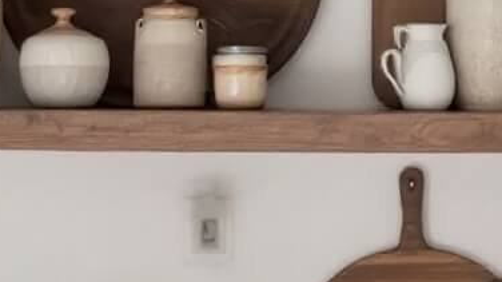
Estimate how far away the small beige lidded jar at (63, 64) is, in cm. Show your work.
Edges: (63, 7), (63, 109)
Actual size ≈ 13.9 cm
Size in the image = 109 - 7 = 102 px
Focal length ≈ 2130 px
Distance = focal length * actual size / size in the image = 2130 * 13.9 / 102 = 290.3 cm
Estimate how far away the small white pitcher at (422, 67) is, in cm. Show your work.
Edges: (417, 22), (417, 111)
Actual size ≈ 12.1 cm
Size in the image = 111 - 22 = 89 px
Distance = focal length * actual size / size in the image = 2130 * 12.1 / 89 = 289.6 cm
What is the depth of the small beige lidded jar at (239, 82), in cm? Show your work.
Edges: (239, 45), (239, 110)
Actual size ≈ 8.9 cm
Size in the image = 110 - 45 = 65 px
Distance = focal length * actual size / size in the image = 2130 * 8.9 / 65 = 291.6 cm
